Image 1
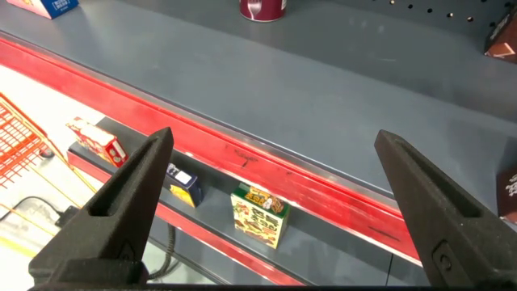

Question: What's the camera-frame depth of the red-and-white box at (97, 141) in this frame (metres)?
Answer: about 0.631 m

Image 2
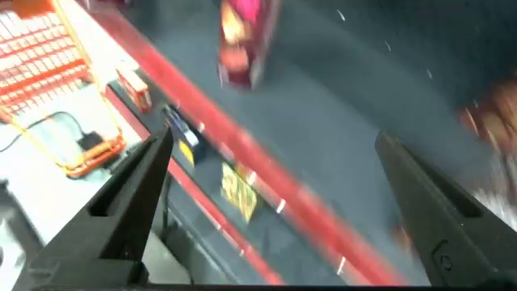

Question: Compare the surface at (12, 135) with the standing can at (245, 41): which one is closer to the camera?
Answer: the standing can at (245, 41)

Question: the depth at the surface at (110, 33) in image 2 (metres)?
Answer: about 0.429 m

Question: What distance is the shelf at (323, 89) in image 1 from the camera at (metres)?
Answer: about 0.289 m

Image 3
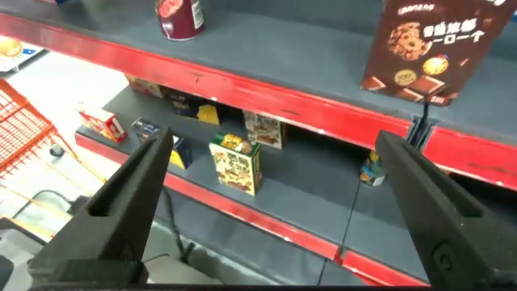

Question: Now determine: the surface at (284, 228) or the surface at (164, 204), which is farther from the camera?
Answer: the surface at (164, 204)

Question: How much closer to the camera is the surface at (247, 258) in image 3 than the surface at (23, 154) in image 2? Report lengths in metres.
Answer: 0.247 m

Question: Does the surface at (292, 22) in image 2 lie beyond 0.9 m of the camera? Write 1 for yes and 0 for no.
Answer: 0

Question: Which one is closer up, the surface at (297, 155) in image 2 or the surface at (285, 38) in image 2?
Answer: the surface at (297, 155) in image 2

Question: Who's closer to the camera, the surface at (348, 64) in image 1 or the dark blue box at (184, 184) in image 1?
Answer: the surface at (348, 64) in image 1

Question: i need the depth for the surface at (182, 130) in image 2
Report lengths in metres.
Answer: about 0.664 m

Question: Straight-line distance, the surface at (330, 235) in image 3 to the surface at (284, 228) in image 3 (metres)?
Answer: about 0.103 m

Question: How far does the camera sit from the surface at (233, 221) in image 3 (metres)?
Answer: about 1.009 m

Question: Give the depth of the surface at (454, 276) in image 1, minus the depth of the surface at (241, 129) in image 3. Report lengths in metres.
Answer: -0.709 m

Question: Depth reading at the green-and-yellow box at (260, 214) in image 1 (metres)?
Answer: about 0.492 m

